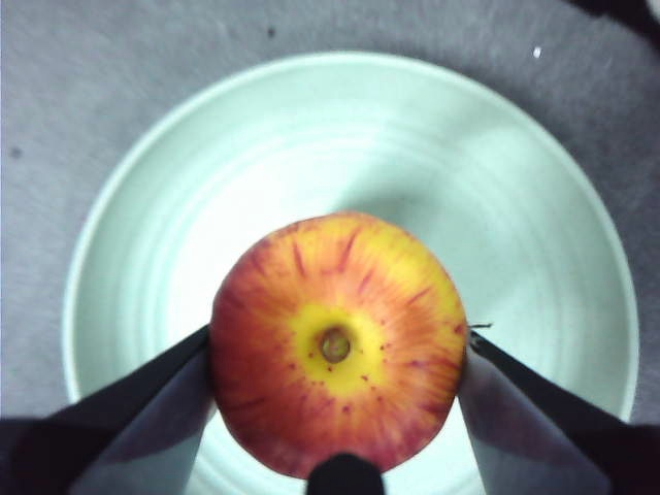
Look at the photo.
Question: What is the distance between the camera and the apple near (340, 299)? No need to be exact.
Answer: Approximately 11 centimeters.

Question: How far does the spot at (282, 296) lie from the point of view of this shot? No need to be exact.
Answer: Approximately 11 centimeters.

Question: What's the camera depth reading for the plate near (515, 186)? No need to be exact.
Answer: Approximately 17 centimeters.

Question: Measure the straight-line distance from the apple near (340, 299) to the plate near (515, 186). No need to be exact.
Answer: Approximately 10 centimeters.

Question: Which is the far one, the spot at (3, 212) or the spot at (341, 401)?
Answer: The spot at (3, 212).

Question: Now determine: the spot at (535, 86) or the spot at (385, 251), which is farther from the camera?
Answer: The spot at (535, 86).

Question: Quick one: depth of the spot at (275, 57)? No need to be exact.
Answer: Approximately 19 centimeters.

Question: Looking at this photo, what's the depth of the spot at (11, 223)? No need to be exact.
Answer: Approximately 20 centimeters.

